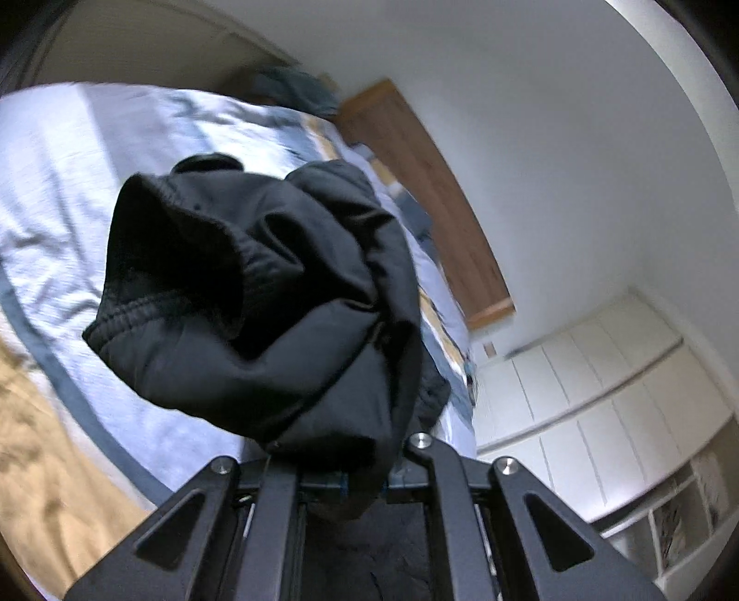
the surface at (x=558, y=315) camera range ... 7 feet.
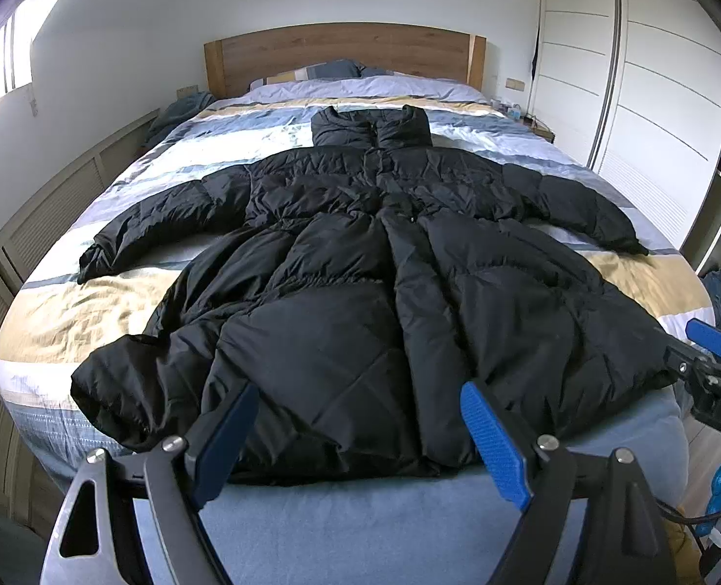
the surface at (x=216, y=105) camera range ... 4 feet.
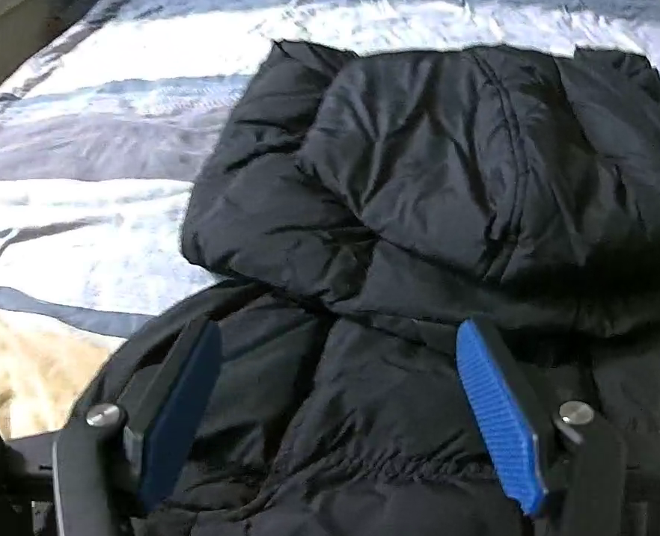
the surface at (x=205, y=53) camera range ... 2 feet.
